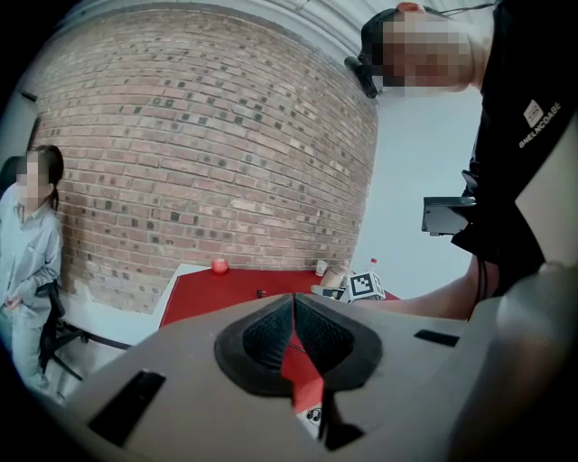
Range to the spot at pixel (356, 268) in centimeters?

approx. 112.3cm

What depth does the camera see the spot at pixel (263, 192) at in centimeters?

approx. 69.2cm

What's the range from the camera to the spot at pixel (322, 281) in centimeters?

approx. 49.3cm

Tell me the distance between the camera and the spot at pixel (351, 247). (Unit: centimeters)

approx. 113.5cm

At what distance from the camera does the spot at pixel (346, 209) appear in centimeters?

approx. 100.8cm

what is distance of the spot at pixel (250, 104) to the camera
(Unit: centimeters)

approx. 54.5cm

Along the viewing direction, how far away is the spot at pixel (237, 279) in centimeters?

approx. 59.0cm

